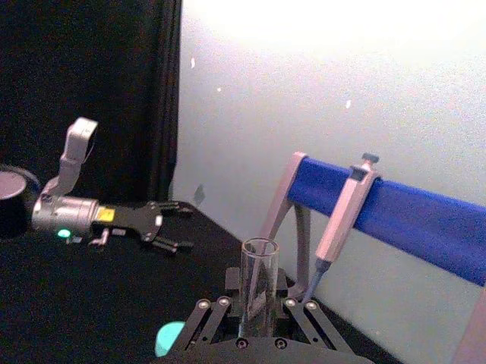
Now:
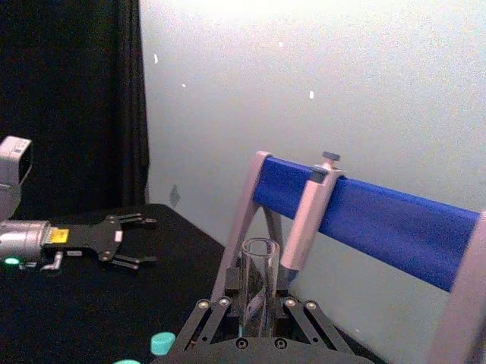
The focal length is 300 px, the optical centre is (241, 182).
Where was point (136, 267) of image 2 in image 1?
[174, 250]
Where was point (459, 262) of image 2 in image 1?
out of view
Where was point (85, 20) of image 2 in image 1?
[130, 23]
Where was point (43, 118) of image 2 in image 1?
[83, 111]
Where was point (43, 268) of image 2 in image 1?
[91, 242]
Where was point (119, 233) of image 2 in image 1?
[159, 218]
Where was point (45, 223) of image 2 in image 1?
[96, 201]
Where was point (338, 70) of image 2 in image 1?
[376, 81]
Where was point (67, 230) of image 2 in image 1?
[113, 210]
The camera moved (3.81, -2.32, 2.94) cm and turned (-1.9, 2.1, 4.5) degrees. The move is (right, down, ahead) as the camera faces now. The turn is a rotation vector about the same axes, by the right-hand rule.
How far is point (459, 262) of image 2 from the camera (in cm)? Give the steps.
Same point in image 1: out of view, so can't triangulate
Estimated depth ≈ 23.7 cm
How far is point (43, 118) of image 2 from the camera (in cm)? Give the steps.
Same point in image 1: (83, 111)
Lens distortion: small
Corrected for the turn = (83, 111) rotated by (1.9, -2.1, -4.5) degrees = (62, 112)
Parallax in x = 62 - 43 = 19 px
Pixels from centre = 62 - 241 = -179 px
Depth = (focal length * move right - pixels from centre * move ahead) / parallax = (300 * 3.81 - (-179) * 2.94) / 19 = (1143 - (-526.26)) / 19 = 1669.26 / 19 = 87.9 cm
